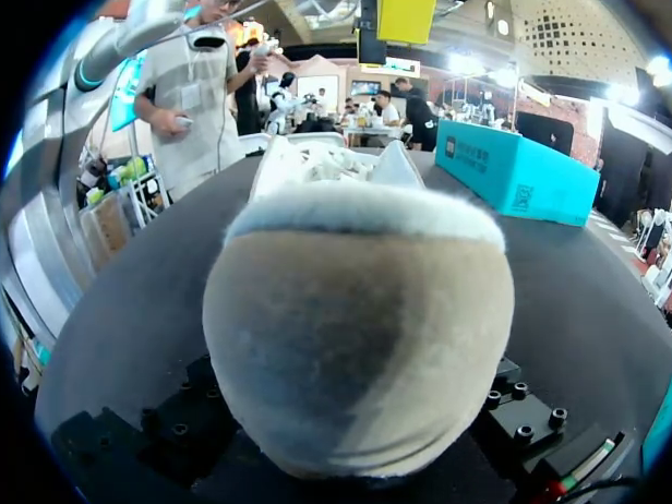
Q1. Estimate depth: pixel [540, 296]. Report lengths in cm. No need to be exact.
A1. 16 centimeters.

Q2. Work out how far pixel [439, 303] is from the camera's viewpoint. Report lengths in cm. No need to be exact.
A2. 4 centimeters.

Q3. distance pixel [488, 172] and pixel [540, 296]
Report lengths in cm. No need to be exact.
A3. 27 centimeters.

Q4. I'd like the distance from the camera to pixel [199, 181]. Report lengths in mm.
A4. 761 millimeters.

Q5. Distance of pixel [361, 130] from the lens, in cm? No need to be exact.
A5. 228 centimeters.

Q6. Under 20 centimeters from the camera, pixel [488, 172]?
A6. Nope.

